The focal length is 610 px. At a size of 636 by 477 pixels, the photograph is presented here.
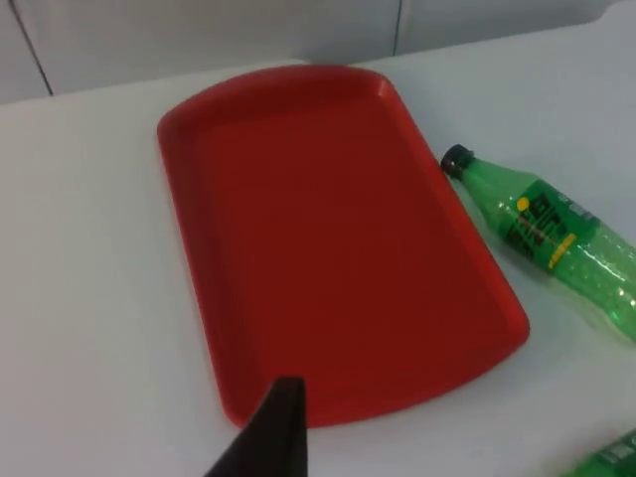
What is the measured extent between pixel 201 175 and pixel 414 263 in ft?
0.74

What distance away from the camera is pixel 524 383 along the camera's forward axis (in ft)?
1.59

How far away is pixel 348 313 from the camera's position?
51.3 centimetres

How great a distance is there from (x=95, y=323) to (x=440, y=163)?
1.116 feet

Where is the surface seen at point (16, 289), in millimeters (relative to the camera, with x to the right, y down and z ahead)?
(-259, 34, 522)

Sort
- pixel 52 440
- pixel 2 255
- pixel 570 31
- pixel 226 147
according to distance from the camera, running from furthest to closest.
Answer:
1. pixel 570 31
2. pixel 226 147
3. pixel 2 255
4. pixel 52 440

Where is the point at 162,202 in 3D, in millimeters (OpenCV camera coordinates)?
(-151, -45, 579)

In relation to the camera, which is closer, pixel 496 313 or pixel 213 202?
pixel 496 313

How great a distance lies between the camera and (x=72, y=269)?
0.53m

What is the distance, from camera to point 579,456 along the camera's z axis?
1.486 ft

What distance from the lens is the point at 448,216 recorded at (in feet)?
1.88

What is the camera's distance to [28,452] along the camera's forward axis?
44.5cm

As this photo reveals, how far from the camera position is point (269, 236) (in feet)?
1.83

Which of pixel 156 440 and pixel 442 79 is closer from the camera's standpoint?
pixel 156 440

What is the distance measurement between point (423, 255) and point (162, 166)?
270mm

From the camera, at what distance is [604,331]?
0.51 meters

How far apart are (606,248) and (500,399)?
0.487 feet

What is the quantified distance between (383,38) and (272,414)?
0.69 metres

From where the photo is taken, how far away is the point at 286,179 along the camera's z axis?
0.60 metres

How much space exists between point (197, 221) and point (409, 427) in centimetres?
26.2

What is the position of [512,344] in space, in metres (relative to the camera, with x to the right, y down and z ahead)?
(0.153, 0.076, 0.492)

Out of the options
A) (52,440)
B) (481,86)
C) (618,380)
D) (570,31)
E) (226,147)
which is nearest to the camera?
(52,440)
